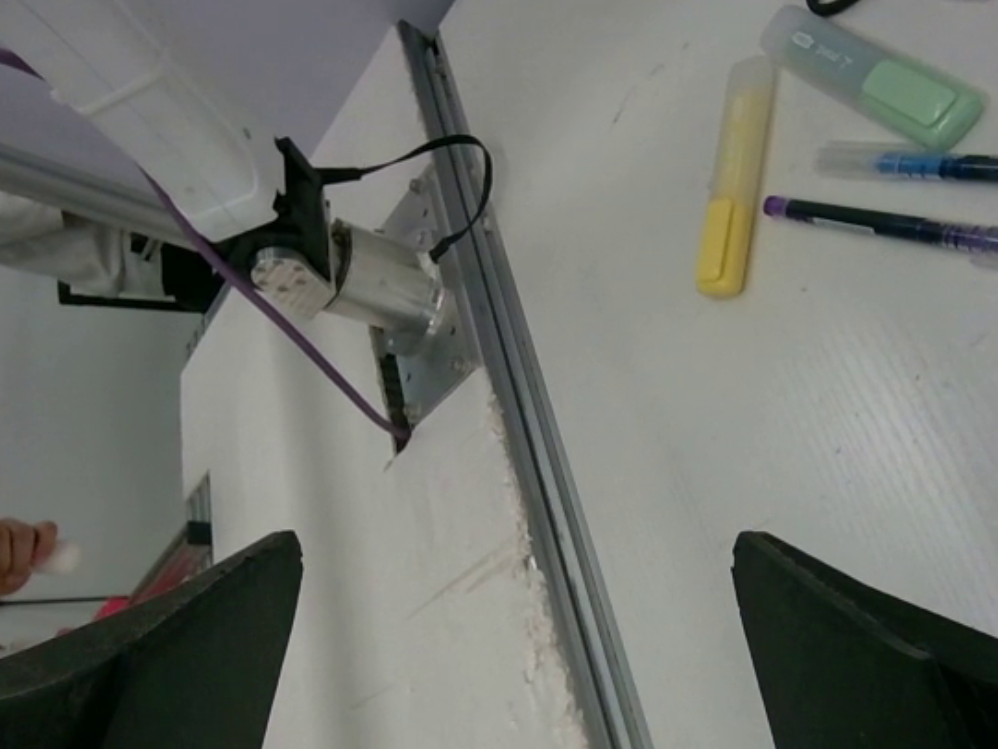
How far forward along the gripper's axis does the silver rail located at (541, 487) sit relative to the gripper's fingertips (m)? 0.188
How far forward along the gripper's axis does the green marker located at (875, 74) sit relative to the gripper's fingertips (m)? 0.226
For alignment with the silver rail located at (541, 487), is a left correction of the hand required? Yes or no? no
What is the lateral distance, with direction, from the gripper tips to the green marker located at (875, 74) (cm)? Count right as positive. +14.9
